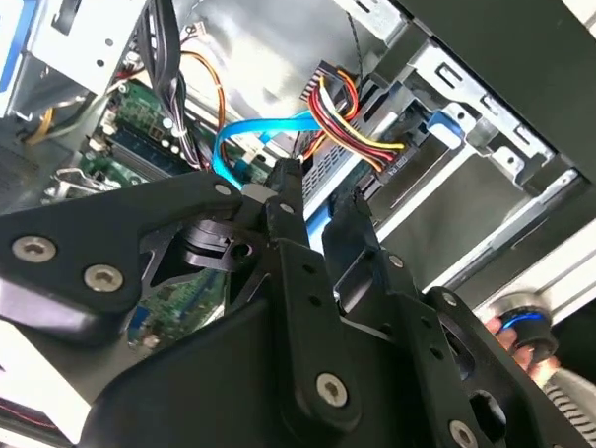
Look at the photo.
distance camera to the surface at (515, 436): 8 centimeters
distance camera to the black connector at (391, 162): 19 centimeters
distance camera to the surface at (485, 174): 26 centimeters
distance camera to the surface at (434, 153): 19 centimeters
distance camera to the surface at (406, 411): 7 centimeters
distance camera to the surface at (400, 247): 31 centimeters
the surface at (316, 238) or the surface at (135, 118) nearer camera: The surface at (316, 238)
